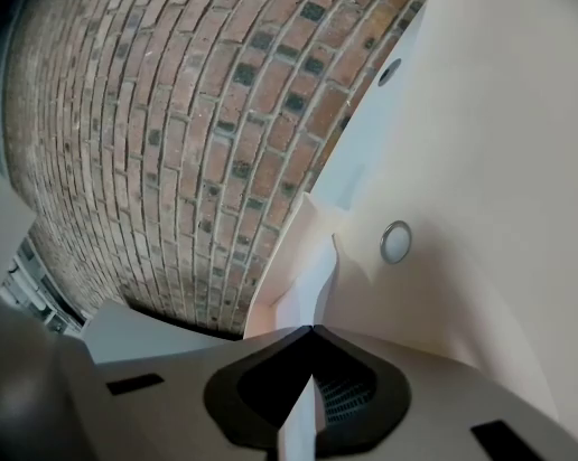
need distance the surface at (x=208, y=170) to the surface at (x=280, y=322)
Measure in inches. A rough figure will do. Don't use digits.
fourteen inches

What margin of depth does the surface at (x=335, y=265) have over the surface at (x=400, y=281), in inches? A rough figure will do. Don't use digits.
three inches

For the log: distance between the surface at (x=317, y=263) and the surface at (x=400, y=281), in inches? A rough figure will do. Don't use digits.
five inches

Which is closest to the camera between the surface at (x=399, y=188) and the surface at (x=317, y=263)?
the surface at (x=399, y=188)

the depth at the surface at (x=208, y=170), in inches? A rough figure will do. Don't use digits.
fifteen inches

Camera-to-surface at (x=280, y=322) range, in inches? A rough figure will do. Don't use digits.
nine inches

Find the distance between the surface at (x=335, y=265) and the surface at (x=360, y=292). Measure in inches. A rough figure will do. Don't use digits.
two inches

